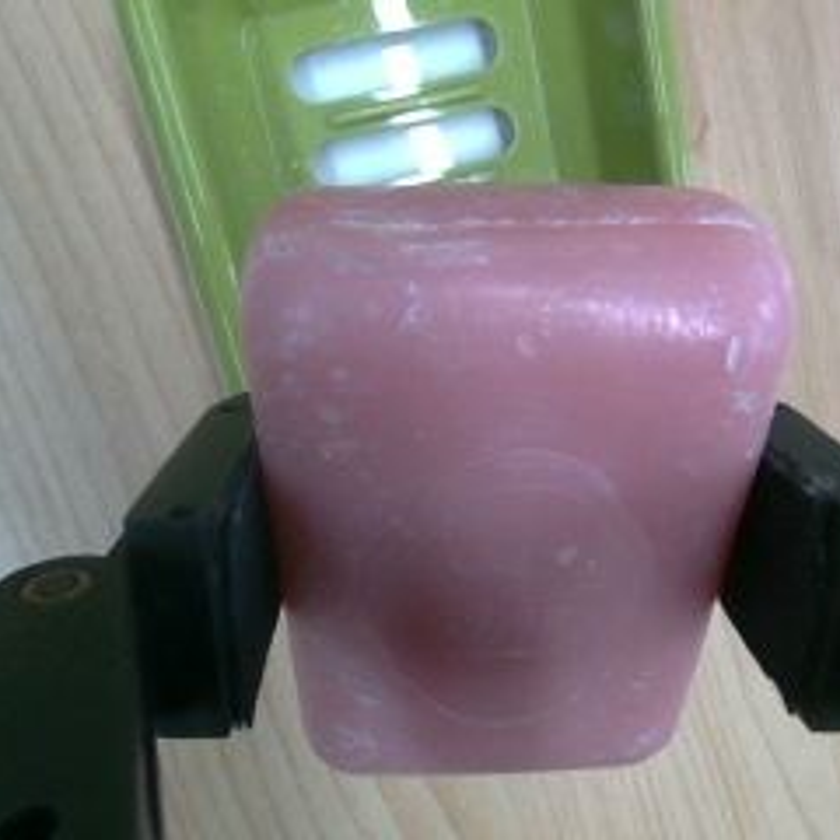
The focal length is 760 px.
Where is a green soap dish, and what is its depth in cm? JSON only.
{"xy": [306, 96], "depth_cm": 14.7}
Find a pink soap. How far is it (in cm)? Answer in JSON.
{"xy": [519, 341], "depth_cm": 6.5}
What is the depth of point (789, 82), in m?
0.178
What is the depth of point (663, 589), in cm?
8.1
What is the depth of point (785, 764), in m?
0.212
